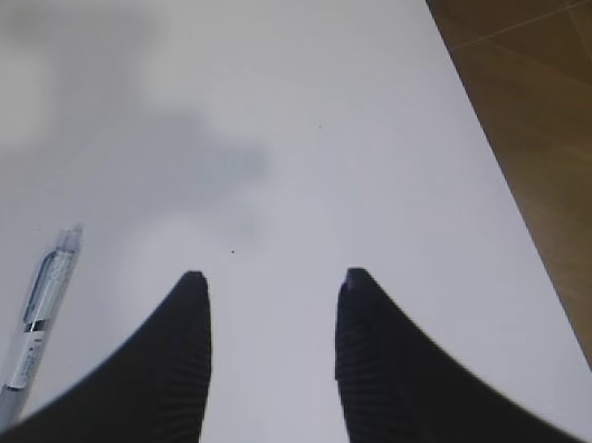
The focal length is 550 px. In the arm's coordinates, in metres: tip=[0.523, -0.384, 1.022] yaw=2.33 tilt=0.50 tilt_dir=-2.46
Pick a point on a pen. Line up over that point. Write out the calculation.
Pen: pixel (57, 265)
Going straight down, the gripper lands at: (248, 234)
Error right in the image: about -0.116 m
Error up in the image: about -0.016 m
Image right, in the arm's axes = (cos(yaw), sin(yaw)) = (cos(2.33), sin(2.33)) = (-0.688, 0.725)
Image up, in the arm's axes = (-sin(yaw), cos(yaw)) = (-0.725, -0.688)
Move = error right * image right + error up * image up = -0.116 * (-0.688, 0.725) + (-0.016) * (-0.725, -0.688) = (0.091, -0.073) m
Target = tip + move = (0.523, -0.384) + (0.091, -0.073) = (0.614, -0.457) m
Length of the move = sqrt(0.091^2 + (-0.073)^2) = 0.117 m
Lined up already (within 0.02 m)? 0.117 >= 0.02, so no
